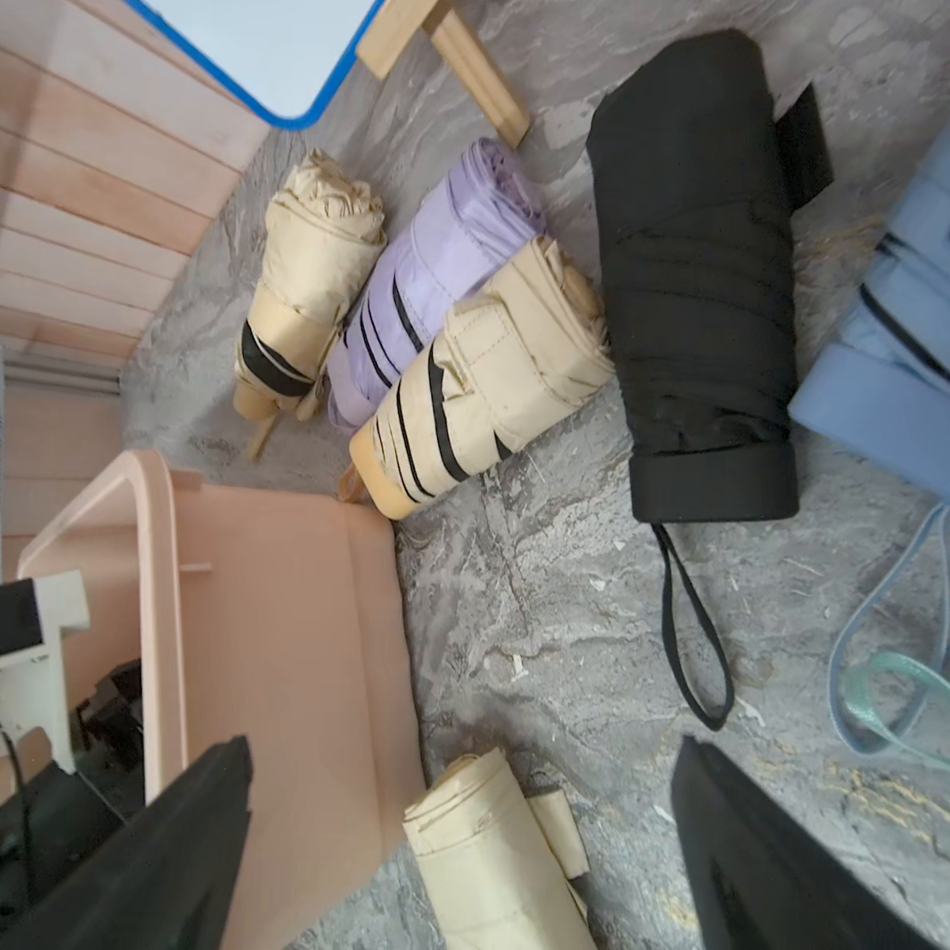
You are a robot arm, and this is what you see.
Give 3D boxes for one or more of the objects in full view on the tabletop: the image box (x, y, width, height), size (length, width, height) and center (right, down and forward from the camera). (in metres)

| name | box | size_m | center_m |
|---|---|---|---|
| black folded umbrella | [587, 31, 245, 699] | [0.208, 0.067, 0.039] | [0.085, -0.030, 0.184] |
| beige folded umbrella | [350, 235, 263, 284] | [0.150, 0.055, 0.046] | [0.001, -0.028, 0.254] |

